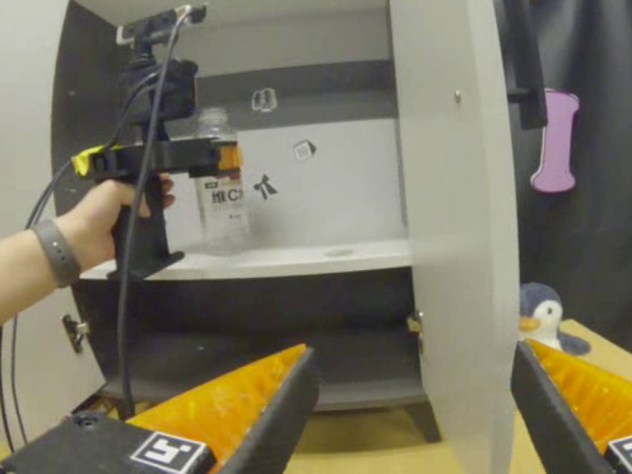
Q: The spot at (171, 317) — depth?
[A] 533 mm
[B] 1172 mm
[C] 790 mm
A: C
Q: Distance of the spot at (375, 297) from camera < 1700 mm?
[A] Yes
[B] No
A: A
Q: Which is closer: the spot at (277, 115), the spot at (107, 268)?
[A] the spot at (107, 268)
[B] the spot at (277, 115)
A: A
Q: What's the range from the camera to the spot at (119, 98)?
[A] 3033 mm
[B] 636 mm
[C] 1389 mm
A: B
